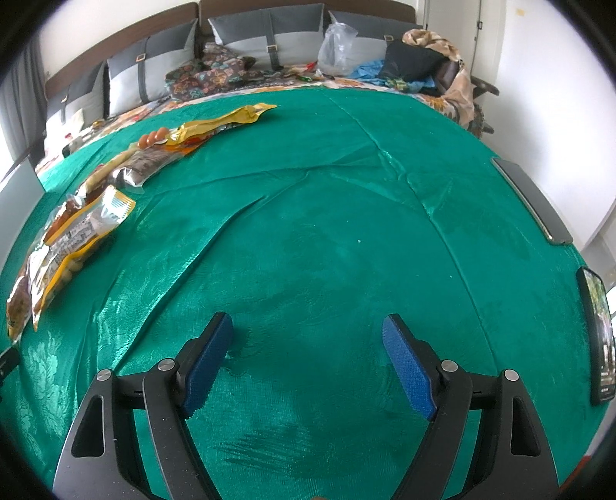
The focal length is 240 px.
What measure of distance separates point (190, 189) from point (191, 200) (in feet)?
0.059

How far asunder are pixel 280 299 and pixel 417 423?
99 mm

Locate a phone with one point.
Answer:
[596, 339]

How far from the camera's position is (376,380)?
99 mm

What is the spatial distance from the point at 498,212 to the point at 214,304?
0.260 metres

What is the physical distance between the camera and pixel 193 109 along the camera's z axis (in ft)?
1.204

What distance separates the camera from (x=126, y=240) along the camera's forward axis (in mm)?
155

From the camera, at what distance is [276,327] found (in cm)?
11.7

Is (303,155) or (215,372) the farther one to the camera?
(303,155)

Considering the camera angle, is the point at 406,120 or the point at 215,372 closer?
the point at 215,372

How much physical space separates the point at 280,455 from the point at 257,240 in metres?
0.126

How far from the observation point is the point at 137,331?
11.0cm

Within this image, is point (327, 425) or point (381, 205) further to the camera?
point (381, 205)

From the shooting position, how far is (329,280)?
0.439ft

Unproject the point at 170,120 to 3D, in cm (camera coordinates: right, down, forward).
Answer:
(-25.0, -24.8, 33.9)

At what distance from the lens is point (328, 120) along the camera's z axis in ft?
0.948

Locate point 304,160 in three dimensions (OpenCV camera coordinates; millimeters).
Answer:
(-1, -89, 215)

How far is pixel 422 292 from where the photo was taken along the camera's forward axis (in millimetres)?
128
